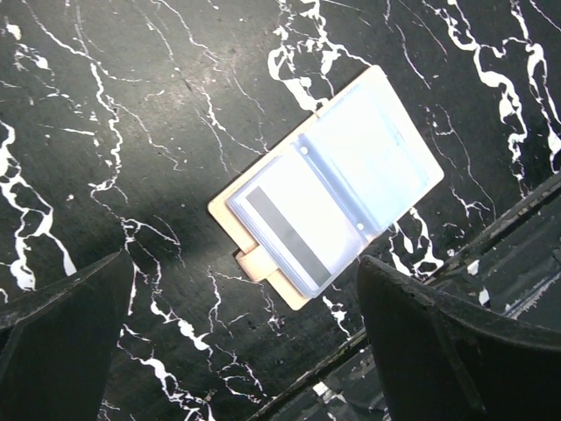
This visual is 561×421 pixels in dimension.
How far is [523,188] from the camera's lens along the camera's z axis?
343 millimetres

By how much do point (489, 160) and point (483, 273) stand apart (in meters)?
0.097

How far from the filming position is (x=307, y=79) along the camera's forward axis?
10.56 inches

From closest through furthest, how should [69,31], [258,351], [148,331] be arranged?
[69,31] → [148,331] → [258,351]

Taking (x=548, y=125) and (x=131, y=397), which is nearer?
(x=131, y=397)

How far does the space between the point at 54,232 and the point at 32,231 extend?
13mm

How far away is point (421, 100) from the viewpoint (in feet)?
0.983

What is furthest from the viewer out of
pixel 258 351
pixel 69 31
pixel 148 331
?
pixel 258 351

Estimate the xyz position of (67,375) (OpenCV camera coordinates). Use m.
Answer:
(-0.055, 0.043, 0.093)

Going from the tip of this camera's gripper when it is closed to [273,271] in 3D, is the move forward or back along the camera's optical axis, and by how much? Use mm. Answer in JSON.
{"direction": "forward", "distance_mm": 117}

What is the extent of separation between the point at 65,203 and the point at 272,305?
0.158 m

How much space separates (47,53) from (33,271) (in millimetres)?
134

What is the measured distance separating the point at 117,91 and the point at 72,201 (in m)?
0.074

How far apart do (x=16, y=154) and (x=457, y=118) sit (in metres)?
0.316

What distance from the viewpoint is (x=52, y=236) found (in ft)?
0.740

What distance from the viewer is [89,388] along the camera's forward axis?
0.347 feet

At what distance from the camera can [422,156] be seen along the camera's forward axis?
299 millimetres

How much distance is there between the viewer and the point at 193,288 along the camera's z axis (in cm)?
25.9

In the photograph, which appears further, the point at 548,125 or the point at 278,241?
the point at 548,125

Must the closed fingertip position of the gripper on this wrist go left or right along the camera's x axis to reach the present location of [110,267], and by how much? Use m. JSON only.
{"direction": "left", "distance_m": 0.042}

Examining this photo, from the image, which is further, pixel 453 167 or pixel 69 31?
pixel 453 167

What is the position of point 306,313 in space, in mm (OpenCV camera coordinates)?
(19, 78, 290)

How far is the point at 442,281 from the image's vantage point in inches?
13.01

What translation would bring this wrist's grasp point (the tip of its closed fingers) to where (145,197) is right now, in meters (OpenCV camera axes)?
(-0.073, -0.027, 0.093)

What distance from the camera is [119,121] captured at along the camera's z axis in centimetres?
23.2

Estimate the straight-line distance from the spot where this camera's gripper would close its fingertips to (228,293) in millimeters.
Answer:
128

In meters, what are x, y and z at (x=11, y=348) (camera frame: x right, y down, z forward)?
(-0.053, 0.027, 0.070)
